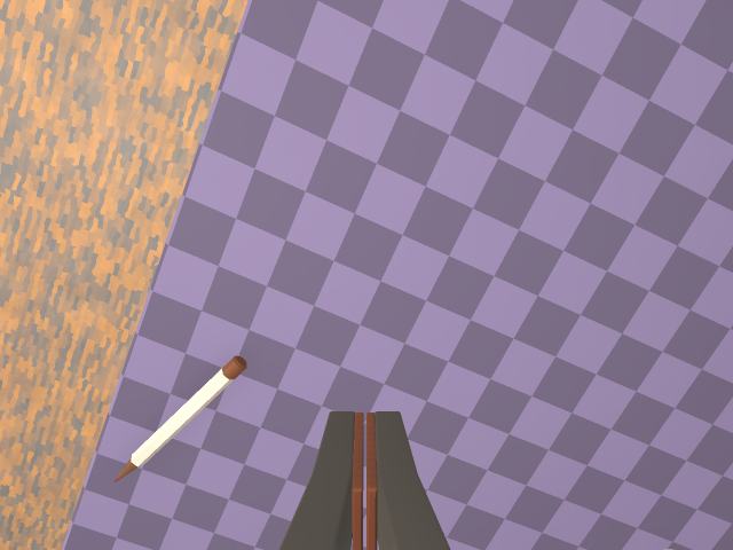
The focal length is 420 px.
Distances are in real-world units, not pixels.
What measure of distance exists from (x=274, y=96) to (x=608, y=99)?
138 mm

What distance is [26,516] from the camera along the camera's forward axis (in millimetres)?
1087

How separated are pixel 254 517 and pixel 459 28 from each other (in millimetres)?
251

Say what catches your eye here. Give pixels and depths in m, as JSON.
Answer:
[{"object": "pencil", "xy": [184, 415], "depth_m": 0.198}]

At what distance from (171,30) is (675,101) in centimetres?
91.2

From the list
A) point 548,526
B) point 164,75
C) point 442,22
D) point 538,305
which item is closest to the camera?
point 442,22

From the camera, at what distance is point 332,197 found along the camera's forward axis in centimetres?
18.2

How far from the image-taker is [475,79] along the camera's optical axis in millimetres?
171

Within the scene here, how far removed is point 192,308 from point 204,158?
6.7 cm

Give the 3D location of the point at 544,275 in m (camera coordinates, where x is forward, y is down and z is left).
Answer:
(0.192, 0.000, -0.081)

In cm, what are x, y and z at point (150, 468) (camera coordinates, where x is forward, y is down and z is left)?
(21.4, 9.8, 10.9)

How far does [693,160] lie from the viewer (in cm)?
18.1

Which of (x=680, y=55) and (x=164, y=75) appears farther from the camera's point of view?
(x=164, y=75)

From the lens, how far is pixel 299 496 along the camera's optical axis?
219 mm

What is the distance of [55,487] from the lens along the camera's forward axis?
106.7 cm

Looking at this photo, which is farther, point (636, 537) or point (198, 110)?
point (198, 110)

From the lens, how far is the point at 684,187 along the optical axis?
18.4 cm

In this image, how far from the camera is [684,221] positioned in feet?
0.615
